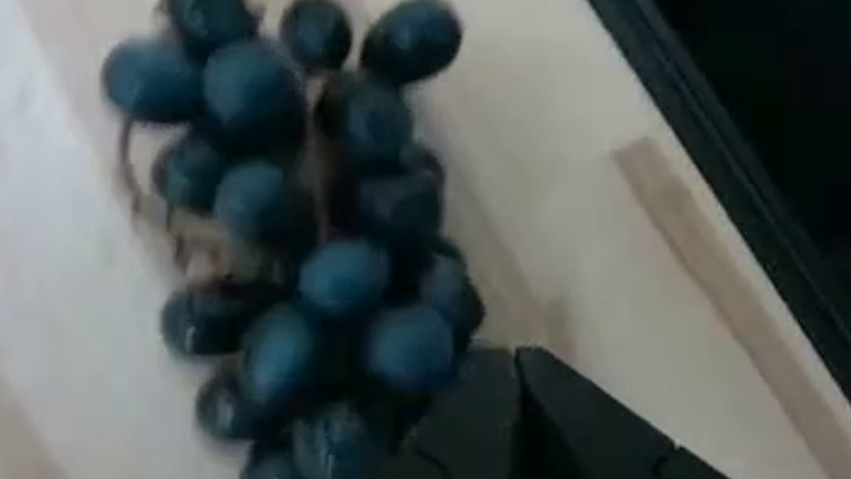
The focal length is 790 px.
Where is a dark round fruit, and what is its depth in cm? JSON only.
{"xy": [414, 37], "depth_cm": 15.8}
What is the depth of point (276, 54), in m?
0.152
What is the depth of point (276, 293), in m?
0.148
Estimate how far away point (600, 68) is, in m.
0.221
